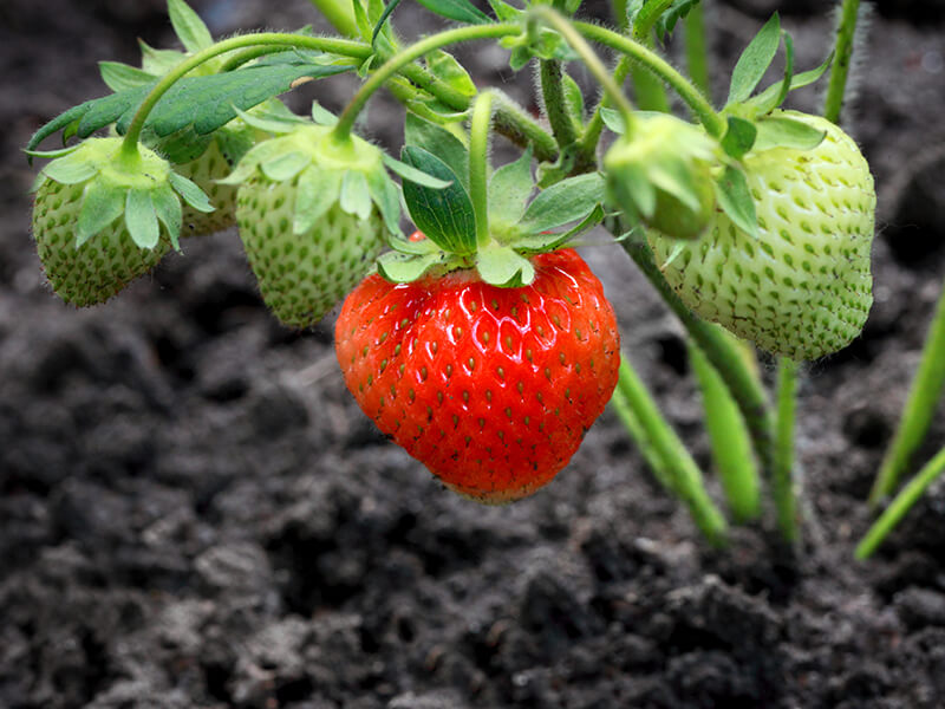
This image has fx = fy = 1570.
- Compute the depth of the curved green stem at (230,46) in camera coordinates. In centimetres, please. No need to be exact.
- 21 cm, roughly.
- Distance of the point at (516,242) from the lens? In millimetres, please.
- About 217 mm from the camera.
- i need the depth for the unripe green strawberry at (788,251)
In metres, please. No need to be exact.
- Looks like 0.20 m.
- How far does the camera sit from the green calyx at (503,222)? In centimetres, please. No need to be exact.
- It's 22 cm away.
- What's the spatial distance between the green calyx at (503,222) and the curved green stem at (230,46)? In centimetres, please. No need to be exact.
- The distance is about 4 cm.
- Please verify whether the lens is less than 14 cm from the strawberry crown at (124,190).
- No.
